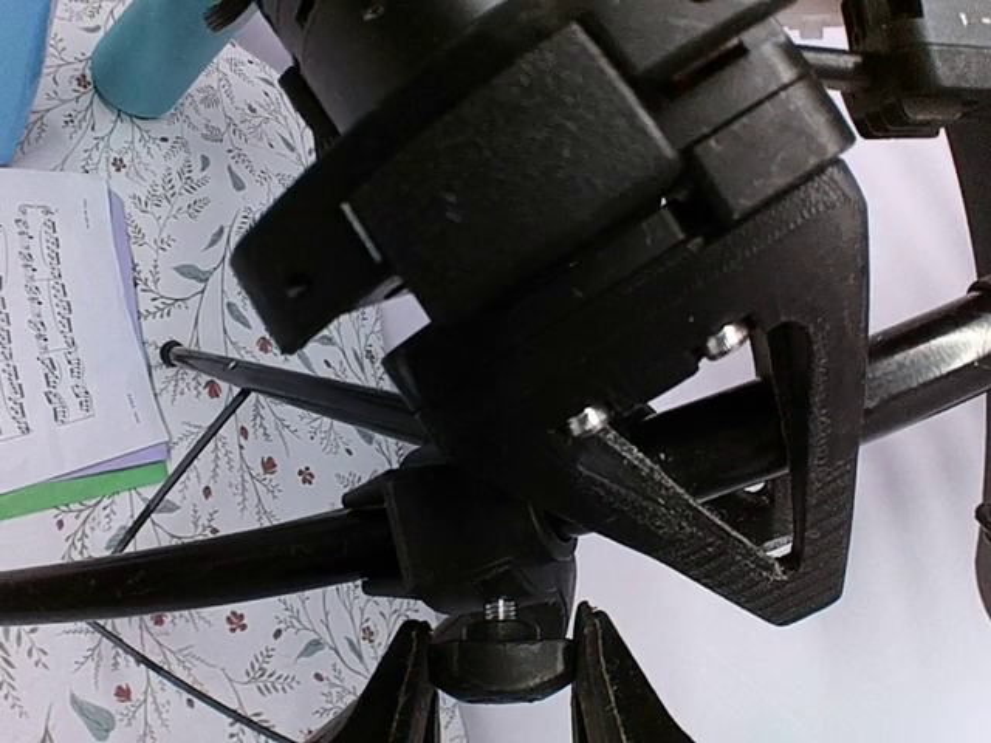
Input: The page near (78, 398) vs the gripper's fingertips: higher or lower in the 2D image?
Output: Higher
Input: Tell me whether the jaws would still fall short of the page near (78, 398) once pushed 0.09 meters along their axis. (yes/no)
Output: Yes
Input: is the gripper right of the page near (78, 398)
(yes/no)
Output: Yes
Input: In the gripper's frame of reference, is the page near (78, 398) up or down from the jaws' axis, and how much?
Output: Down by 0.037 meters
